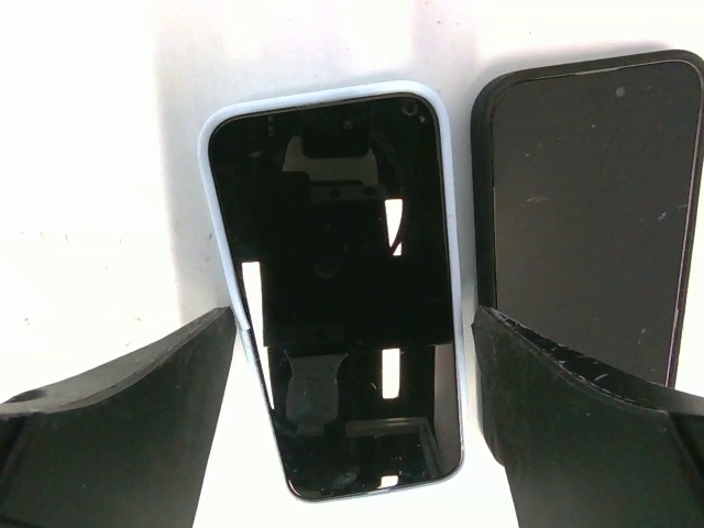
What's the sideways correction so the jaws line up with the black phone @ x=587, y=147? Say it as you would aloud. eight centimetres right
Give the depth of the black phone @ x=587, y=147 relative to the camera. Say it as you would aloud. fourteen centimetres
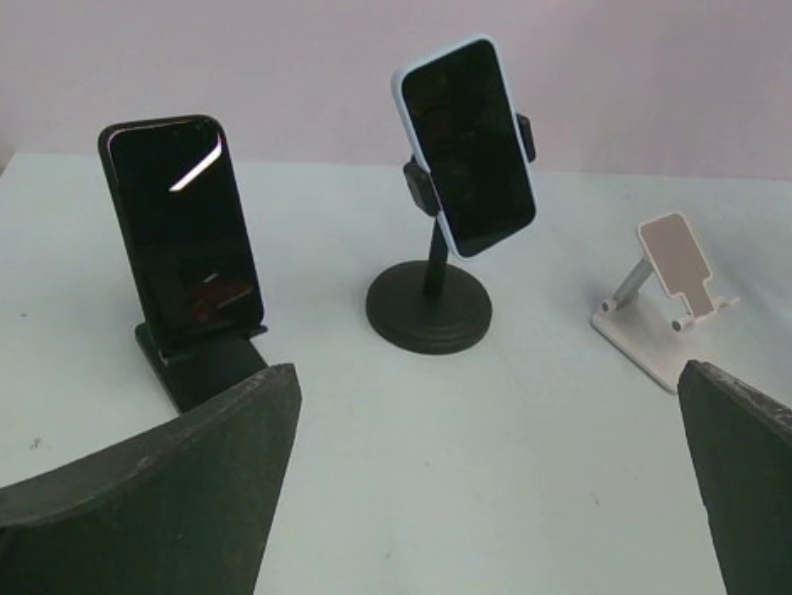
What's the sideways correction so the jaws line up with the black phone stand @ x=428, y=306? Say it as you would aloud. six centimetres left
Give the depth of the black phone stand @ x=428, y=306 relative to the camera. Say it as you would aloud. fifty-eight centimetres
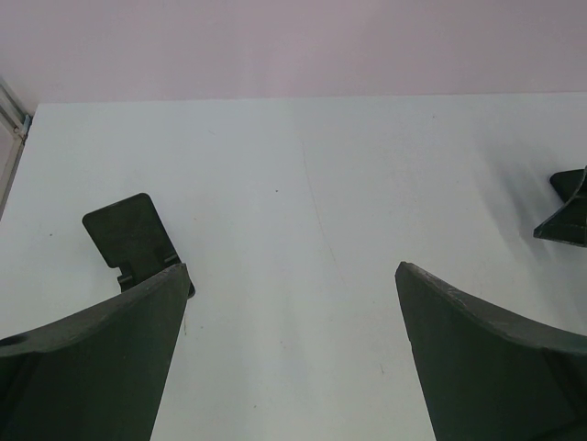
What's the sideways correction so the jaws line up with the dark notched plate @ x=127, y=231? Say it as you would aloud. eighteen centimetres left
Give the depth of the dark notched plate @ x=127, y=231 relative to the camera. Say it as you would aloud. thirty-seven centimetres
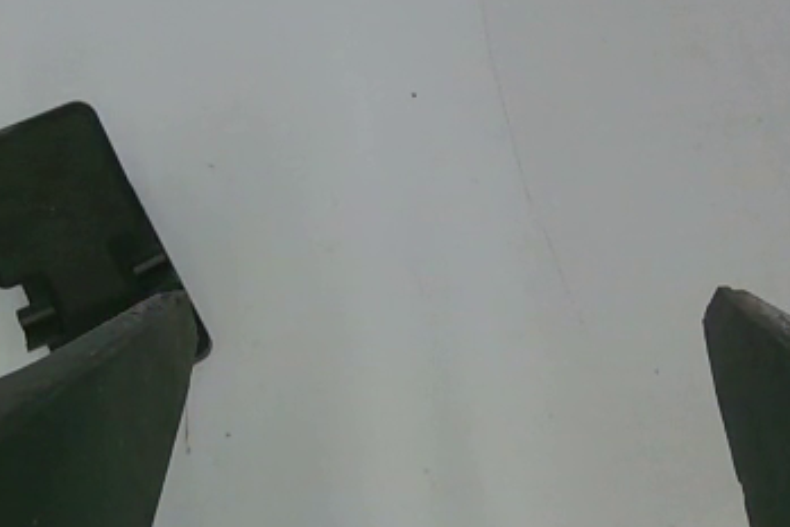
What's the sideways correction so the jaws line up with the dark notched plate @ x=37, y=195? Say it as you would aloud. seventeen centimetres left
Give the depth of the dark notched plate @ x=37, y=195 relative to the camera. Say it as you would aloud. thirty-seven centimetres
